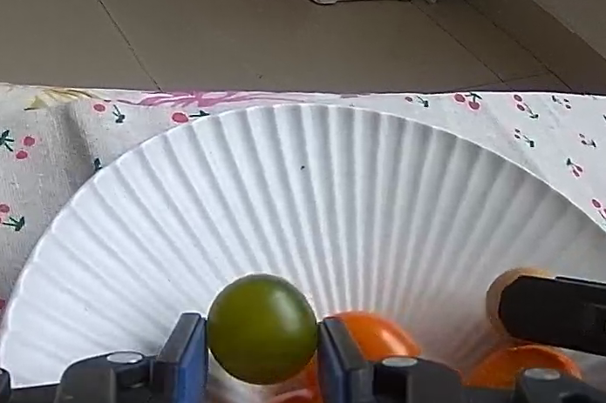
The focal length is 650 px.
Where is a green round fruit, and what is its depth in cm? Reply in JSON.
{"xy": [263, 332], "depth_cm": 14.4}
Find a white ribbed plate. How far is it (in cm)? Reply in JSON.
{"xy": [384, 213], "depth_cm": 21.7}
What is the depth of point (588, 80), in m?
1.05
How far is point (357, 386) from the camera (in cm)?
10.9
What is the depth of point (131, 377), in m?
0.11
